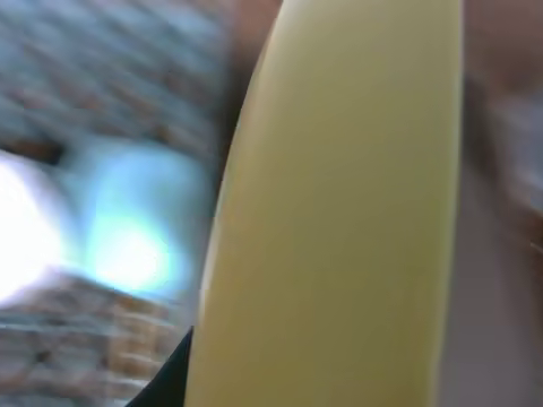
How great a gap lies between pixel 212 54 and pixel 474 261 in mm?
358

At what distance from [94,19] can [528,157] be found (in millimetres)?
508

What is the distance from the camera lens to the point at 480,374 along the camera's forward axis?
0.358 meters

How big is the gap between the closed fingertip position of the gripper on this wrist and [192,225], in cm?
15.7

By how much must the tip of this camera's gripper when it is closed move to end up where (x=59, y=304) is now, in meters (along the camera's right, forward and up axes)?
(-0.175, 0.208, -0.054)

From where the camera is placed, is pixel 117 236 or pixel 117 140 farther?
pixel 117 140

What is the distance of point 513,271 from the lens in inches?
15.56

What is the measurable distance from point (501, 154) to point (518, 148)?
0.025 metres

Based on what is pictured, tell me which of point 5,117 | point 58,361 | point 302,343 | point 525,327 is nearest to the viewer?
point 302,343

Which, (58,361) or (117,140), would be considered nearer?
(58,361)

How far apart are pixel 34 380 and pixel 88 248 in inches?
5.73

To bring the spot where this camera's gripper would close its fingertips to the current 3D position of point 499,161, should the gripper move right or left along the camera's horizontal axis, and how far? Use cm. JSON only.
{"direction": "right", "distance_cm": 26.5}

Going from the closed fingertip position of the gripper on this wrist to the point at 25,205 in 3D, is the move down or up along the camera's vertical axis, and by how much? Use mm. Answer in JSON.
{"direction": "up", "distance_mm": 33}

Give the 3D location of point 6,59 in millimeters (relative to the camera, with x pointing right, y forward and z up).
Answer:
(-270, 351, 147)

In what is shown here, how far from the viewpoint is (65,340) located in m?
0.298

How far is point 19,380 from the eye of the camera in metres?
0.284

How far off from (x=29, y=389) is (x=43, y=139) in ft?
0.734

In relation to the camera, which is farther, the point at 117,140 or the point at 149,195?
the point at 117,140

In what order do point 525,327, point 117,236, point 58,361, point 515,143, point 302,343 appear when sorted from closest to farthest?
point 302,343 < point 117,236 < point 58,361 < point 525,327 < point 515,143

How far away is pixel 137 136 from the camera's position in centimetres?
35.8

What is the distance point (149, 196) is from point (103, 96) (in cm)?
18.5

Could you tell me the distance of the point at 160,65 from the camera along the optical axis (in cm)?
38.7

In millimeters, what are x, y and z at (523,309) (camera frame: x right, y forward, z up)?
(251, 385, -106)

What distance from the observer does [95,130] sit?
35.2 cm

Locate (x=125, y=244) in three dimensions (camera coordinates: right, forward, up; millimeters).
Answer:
(-97, 236, -27)

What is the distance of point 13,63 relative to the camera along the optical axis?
35.2 cm

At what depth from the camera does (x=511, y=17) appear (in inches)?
20.03
